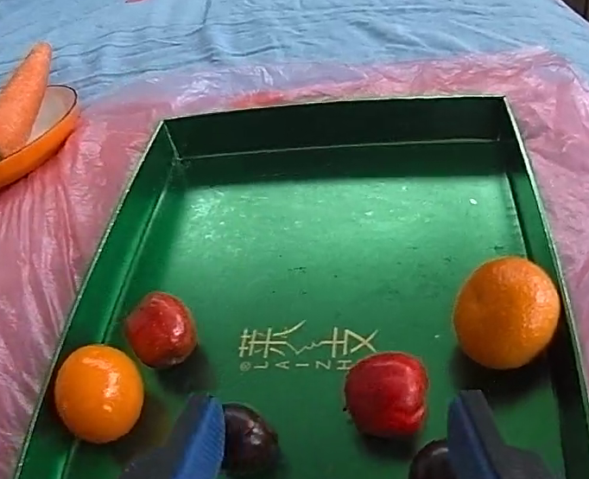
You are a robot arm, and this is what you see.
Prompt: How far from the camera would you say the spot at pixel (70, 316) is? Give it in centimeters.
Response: About 23.0 cm.

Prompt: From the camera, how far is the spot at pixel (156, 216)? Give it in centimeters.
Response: I'd say 31.4 cm.

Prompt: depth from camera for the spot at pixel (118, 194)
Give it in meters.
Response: It's about 0.320 m away.

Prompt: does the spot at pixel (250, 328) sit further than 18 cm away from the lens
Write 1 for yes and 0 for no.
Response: 1

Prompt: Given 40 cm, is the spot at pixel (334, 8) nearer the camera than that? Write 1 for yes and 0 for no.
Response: 0

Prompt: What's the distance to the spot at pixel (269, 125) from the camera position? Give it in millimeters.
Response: The depth is 330 mm.

